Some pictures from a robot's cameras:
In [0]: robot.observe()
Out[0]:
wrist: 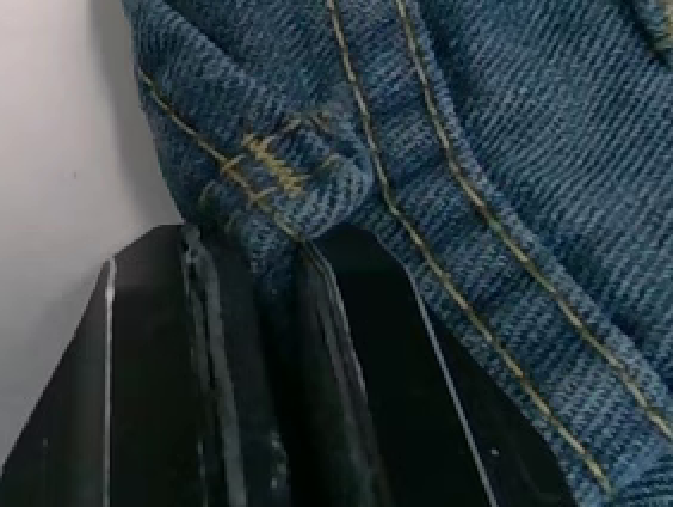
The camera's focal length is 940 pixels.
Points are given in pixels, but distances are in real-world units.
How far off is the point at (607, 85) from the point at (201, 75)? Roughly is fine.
0.04 metres

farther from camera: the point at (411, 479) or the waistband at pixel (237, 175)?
the waistband at pixel (237, 175)

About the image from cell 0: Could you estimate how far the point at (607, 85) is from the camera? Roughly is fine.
0.10 metres

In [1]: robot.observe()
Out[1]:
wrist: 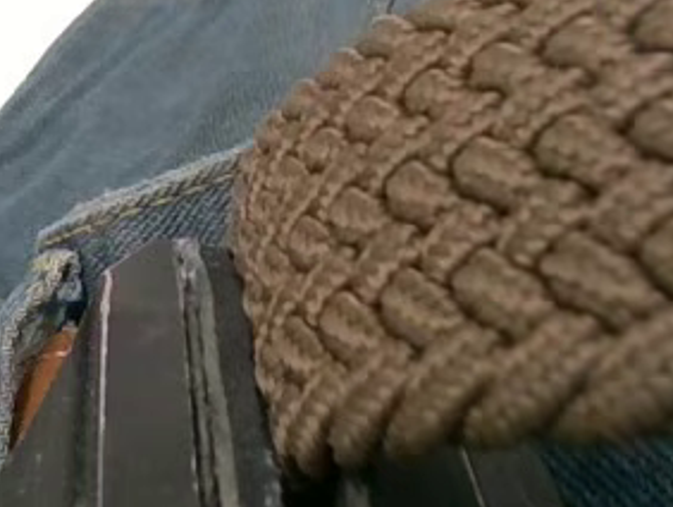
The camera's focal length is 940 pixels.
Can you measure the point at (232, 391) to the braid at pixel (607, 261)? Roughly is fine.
0.03 metres

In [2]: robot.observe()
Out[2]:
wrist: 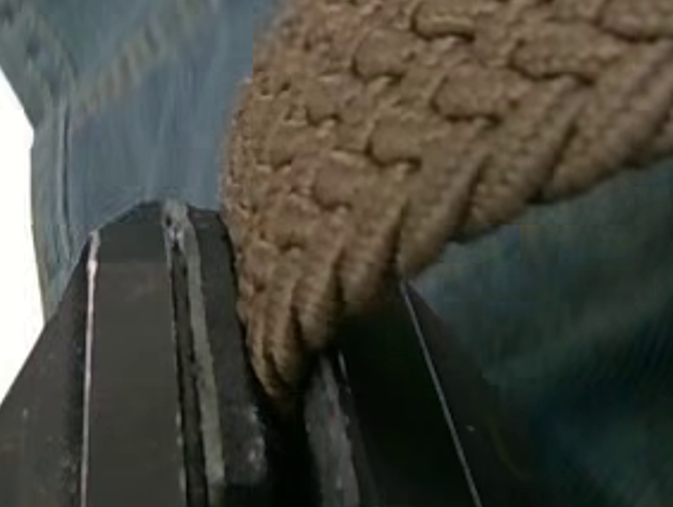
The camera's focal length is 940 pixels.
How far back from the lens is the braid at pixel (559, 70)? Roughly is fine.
0.06 metres

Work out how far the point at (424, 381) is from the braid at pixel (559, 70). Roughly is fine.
0.02 metres

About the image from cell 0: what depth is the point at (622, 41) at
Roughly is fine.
0.10 metres

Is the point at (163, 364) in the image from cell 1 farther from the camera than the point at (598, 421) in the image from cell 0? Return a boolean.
false

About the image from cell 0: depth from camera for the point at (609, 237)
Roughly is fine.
0.10 metres

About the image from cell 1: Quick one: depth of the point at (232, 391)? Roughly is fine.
0.07 metres

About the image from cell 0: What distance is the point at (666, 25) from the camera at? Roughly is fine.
0.10 metres

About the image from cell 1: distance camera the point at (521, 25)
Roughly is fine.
0.06 metres

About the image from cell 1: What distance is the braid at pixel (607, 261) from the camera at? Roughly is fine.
0.06 metres

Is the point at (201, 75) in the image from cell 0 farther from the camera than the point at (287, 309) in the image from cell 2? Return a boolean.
true

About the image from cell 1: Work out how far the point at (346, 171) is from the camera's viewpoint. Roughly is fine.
0.07 metres

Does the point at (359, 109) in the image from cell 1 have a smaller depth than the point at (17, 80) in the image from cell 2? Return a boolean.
true

